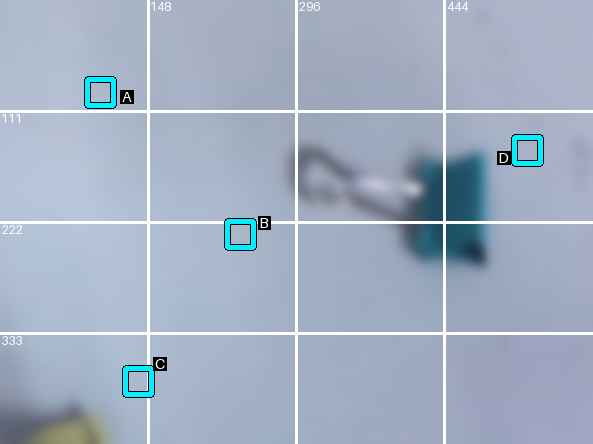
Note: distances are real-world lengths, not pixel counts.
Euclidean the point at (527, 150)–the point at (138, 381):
127 mm
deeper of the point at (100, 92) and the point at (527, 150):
The point at (527, 150)
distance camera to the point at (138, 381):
170 mm
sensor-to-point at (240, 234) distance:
194 mm
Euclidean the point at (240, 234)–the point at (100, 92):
45 mm
